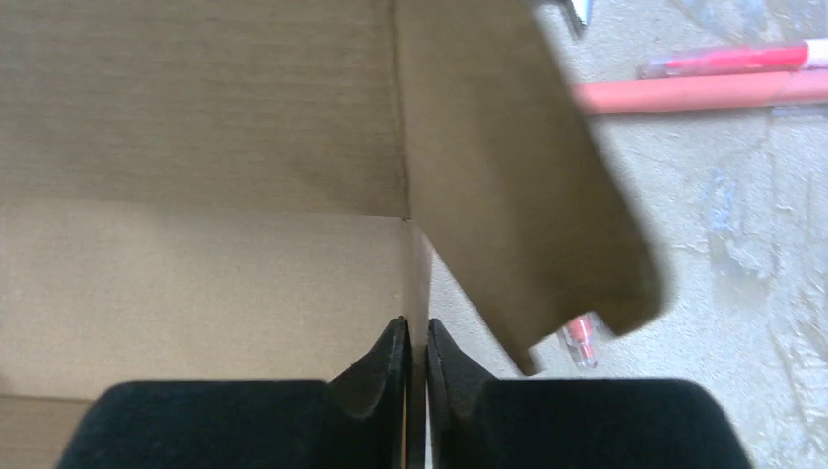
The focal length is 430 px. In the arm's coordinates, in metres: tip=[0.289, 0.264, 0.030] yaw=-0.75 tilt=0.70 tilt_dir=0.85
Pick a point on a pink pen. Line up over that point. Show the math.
Pink pen: at (792, 56)
Where the gripper would land: (417, 303)
Offset right in the picture ≈ 0.129 m
Offset up in the picture ≈ 0.090 m
Picture right, in the arm's axes = (cos(yaw), sin(yaw)) = (cos(-0.75), sin(-0.75)) = (0.732, -0.682)
Picture up, in the arm's axes = (-sin(yaw), cos(yaw)) = (0.682, 0.732)
Move = offset right · picture right + offset up · picture up = 0.129 · (0.732, -0.682) + 0.090 · (0.682, 0.732) = (0.156, -0.022) m
New position = tip + move = (0.289, 0.264) + (0.156, -0.022) = (0.445, 0.242) m
Distance to move = √(0.156² + (-0.022)²) = 0.158 m
Lined up already (within 0.02 m)? 0.158 ≥ 0.02, so no
